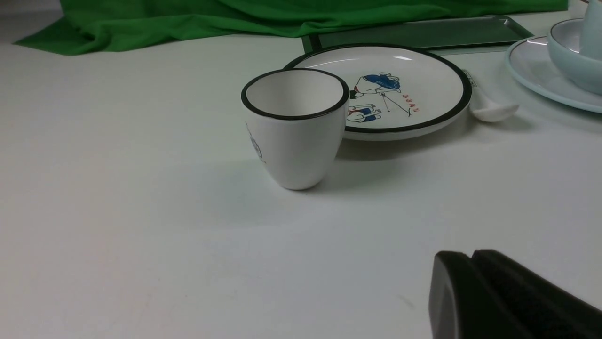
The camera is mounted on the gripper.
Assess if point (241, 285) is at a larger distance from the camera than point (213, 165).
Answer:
No.
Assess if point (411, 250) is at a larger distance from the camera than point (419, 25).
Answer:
No.
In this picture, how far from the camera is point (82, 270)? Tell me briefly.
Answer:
About 27.7 cm.
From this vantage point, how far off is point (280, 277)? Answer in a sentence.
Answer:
It's about 26.9 cm away.
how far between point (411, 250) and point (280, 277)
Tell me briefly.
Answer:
Around 8.9 cm, point to point.
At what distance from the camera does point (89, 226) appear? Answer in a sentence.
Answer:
I'd say 30.8 cm.
